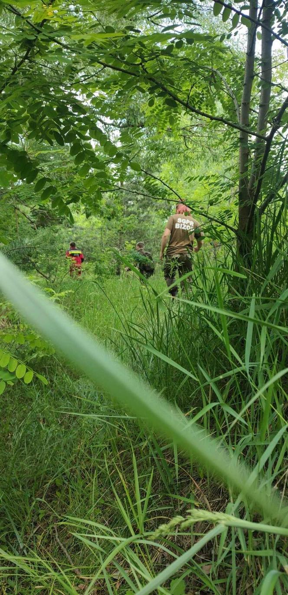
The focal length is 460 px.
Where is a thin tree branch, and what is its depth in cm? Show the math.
Pixel: (180, 101)
Edge pixels: (96, 59), (265, 140)
Span in the image = sqrt((265 - 96)^2 + (140 - 59)^2) = 187 px
Actual span: about 160.8 cm
Depth = focal length * actual span / span in the image = 460 * 160.8 / 187 = 395.6 cm
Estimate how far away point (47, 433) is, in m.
4.48
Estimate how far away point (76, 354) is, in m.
1.91
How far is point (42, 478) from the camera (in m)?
4.13
